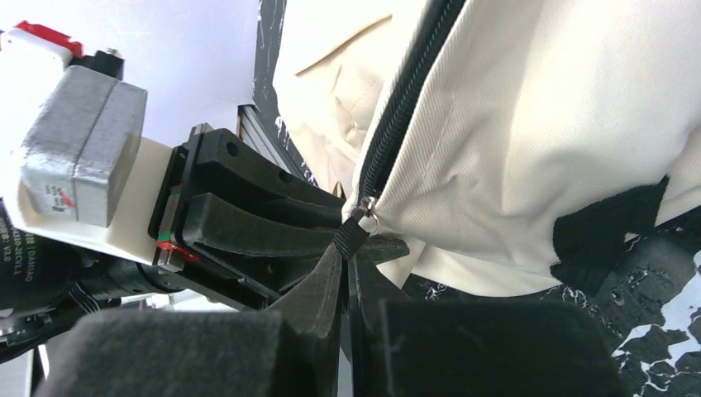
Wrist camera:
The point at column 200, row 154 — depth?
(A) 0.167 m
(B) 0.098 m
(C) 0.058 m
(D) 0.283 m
A
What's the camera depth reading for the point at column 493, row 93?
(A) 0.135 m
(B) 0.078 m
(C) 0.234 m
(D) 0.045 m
A
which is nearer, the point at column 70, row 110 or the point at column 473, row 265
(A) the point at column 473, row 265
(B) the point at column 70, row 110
B
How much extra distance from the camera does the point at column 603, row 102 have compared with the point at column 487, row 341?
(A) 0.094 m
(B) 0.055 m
A
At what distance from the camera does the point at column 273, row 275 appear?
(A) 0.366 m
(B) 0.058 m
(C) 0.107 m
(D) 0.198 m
D
